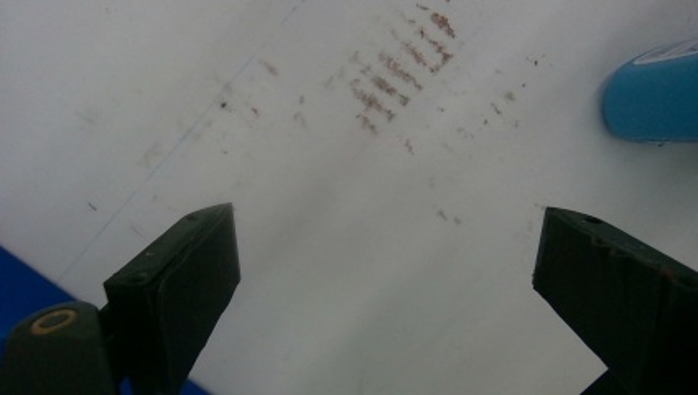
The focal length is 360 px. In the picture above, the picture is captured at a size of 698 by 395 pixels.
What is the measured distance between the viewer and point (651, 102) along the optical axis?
169 millimetres

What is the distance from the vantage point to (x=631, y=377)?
0.209 ft

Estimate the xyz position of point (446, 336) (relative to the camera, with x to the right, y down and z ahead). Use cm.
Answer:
(6.2, 8.8, 22.5)

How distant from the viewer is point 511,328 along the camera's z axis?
22.7 cm

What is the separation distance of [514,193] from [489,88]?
6.3 cm

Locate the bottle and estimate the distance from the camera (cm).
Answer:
(654,99), 16.7 cm

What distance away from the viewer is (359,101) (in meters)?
0.20

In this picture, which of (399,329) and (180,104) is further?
(399,329)

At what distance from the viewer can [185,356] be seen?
69 mm

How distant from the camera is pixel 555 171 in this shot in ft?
0.69

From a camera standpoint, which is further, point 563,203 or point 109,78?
point 563,203

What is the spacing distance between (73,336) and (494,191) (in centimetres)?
20.2

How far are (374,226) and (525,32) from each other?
136mm

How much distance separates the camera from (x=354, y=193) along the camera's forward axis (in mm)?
205

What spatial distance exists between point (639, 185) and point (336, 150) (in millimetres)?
184

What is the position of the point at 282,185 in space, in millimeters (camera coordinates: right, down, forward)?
(-38, -7, 202)

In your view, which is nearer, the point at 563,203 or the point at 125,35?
the point at 125,35

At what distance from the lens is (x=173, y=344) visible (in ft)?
0.21
